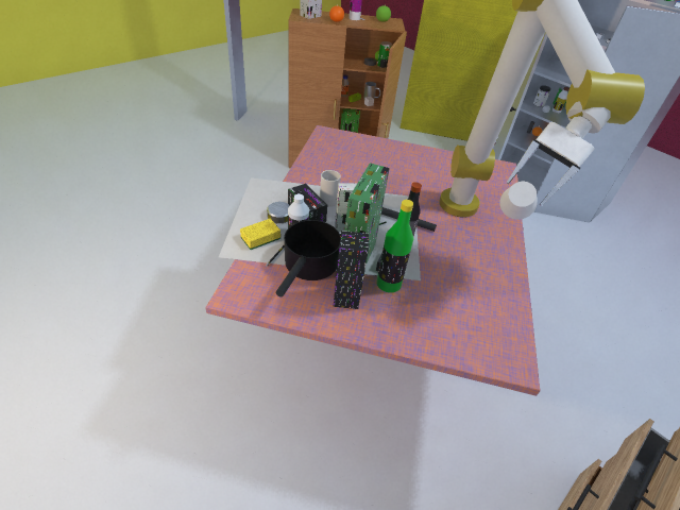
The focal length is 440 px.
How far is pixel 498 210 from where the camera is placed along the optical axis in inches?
64.34

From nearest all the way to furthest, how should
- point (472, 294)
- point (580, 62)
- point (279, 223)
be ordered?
point (580, 62) → point (472, 294) → point (279, 223)

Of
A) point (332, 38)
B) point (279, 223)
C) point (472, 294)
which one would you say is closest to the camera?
point (472, 294)

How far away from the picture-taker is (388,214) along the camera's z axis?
153.7cm

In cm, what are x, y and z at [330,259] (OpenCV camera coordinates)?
(-2.6, 1.4, 126.8)

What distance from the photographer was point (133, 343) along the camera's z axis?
179.5 cm

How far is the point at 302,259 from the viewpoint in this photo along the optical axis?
4.016 ft

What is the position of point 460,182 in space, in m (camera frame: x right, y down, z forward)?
(0.421, -0.254, 1.530)

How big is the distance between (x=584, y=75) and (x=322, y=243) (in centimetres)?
82.8

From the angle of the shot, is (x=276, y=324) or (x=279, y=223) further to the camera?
(x=279, y=223)

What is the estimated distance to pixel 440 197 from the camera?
5.333 feet

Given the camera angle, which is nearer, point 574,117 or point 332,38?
point 574,117

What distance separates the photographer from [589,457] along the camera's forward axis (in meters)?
1.605

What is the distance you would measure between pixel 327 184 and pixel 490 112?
559 mm

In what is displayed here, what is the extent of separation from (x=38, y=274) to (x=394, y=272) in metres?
1.731

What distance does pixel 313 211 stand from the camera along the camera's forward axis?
1436 millimetres

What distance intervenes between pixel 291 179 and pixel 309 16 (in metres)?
1.109

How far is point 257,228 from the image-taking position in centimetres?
139.2

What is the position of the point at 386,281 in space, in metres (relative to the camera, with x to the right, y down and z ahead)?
(0.133, 0.075, 1.263)

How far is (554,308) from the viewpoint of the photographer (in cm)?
212.4

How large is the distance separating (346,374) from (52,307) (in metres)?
1.300

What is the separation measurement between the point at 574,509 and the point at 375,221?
91.1cm
